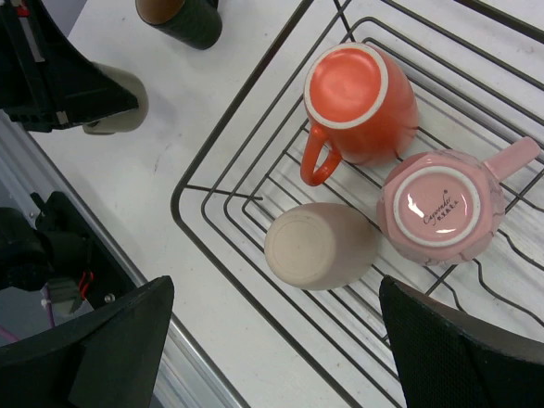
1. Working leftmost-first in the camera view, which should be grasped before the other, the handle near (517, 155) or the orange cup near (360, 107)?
the orange cup
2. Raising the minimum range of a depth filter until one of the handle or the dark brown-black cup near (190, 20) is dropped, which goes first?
the handle
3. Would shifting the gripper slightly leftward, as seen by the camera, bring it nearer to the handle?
no
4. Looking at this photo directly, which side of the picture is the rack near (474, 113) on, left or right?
right
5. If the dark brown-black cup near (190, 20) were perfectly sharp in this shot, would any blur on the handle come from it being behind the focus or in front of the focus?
in front of the focus
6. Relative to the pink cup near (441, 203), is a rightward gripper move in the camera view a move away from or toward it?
toward
